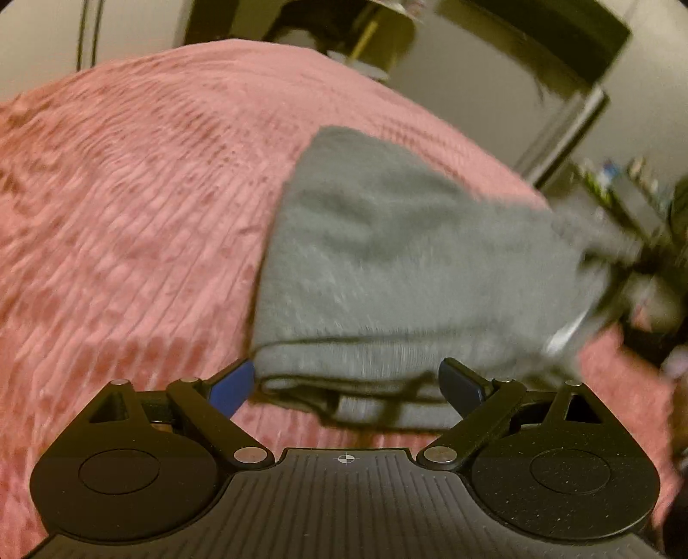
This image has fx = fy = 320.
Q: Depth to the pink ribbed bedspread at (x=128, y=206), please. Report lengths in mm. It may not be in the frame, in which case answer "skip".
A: I'd estimate 206 mm.
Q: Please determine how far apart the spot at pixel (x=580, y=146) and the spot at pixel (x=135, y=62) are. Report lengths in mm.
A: It's about 1907 mm.
